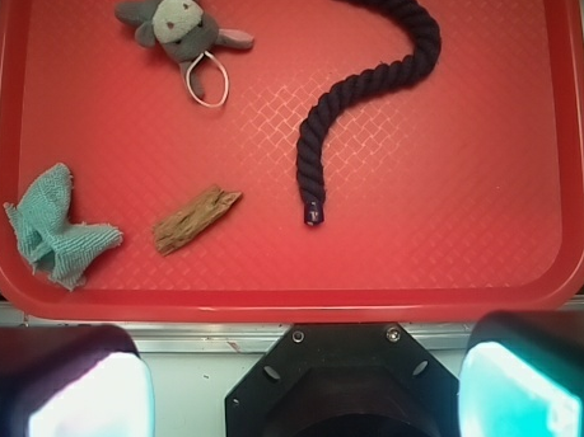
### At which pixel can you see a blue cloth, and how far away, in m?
<56, 228>, 0.27 m

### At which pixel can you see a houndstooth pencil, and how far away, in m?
can't see any houndstooth pencil

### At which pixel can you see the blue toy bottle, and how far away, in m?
blue toy bottle not found

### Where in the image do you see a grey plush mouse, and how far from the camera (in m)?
<176, 19>, 0.26 m

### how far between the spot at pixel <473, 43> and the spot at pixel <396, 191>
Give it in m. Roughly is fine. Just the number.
0.12

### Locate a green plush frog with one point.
can't see any green plush frog

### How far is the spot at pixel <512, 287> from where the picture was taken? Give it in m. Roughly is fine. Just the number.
0.28

